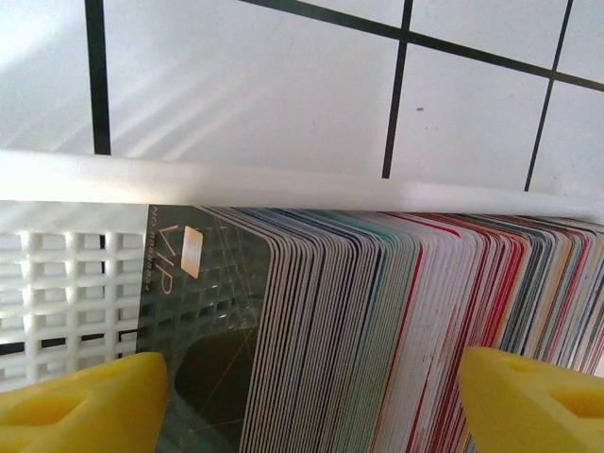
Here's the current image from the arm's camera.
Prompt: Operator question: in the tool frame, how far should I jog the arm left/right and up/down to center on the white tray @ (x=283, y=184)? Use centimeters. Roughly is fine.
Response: Left: 1 centimeter, then up: 4 centimeters

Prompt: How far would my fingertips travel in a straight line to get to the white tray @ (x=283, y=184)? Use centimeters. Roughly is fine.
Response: 5 centimeters

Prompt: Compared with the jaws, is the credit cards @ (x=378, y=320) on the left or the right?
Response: Right

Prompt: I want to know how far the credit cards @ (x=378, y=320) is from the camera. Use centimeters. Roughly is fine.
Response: 8 centimeters

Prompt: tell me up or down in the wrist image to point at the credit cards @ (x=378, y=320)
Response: Up

